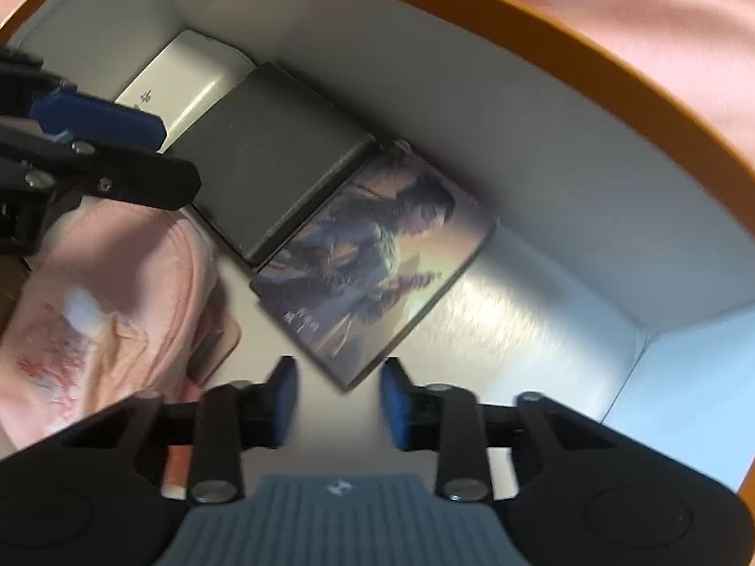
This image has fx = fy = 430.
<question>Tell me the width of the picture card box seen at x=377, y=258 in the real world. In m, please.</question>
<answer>0.056 m.</answer>
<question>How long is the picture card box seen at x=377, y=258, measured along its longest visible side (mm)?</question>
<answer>86 mm.</answer>
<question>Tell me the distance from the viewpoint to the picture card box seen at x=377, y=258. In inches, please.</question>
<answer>6.3 in.</answer>
